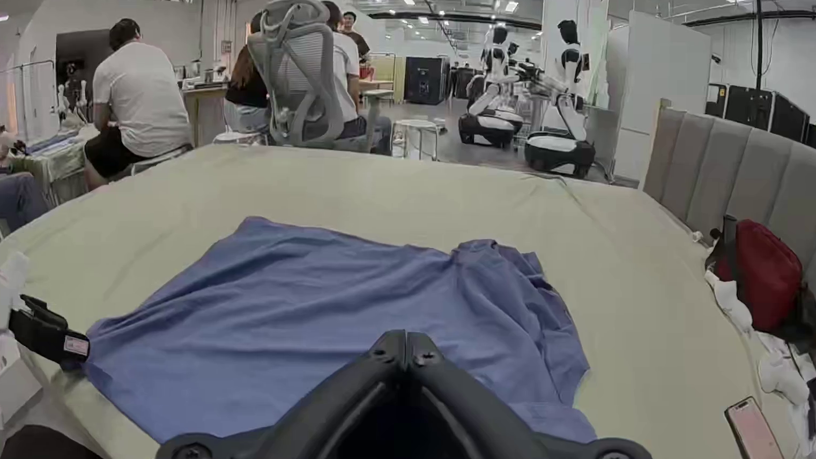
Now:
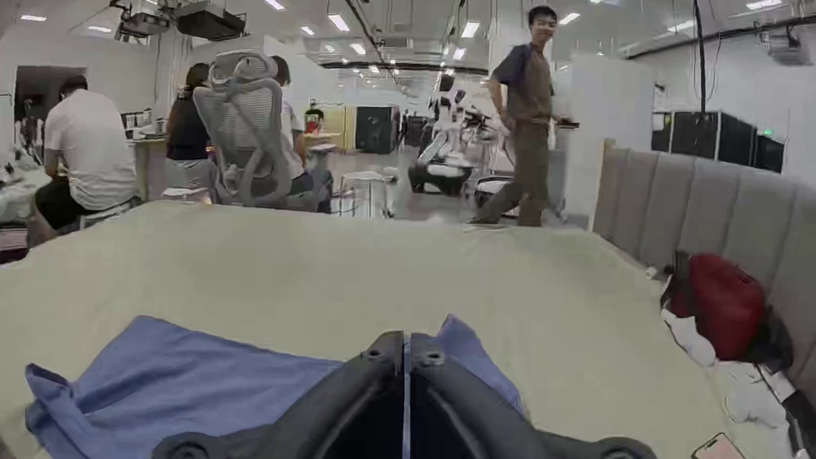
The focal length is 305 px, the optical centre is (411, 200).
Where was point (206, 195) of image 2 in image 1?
[259, 139]
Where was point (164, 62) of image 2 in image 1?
[208, 17]
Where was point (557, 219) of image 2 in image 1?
[605, 180]
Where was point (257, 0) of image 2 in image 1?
out of view
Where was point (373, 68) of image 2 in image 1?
[422, 19]
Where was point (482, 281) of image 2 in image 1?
[535, 225]
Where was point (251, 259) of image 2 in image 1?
[307, 193]
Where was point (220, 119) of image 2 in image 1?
[276, 62]
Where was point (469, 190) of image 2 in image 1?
[519, 144]
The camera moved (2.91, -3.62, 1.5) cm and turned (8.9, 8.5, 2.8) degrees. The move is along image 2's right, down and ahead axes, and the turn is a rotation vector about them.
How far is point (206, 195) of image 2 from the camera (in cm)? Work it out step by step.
In image 1: (259, 139)
Lens distortion: too large to triangulate
Depth by eye ≈ 157.7 cm
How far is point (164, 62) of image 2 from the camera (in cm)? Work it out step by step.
In image 1: (208, 17)
Lens distortion: too large to triangulate
Depth by eye ≈ 527.5 cm
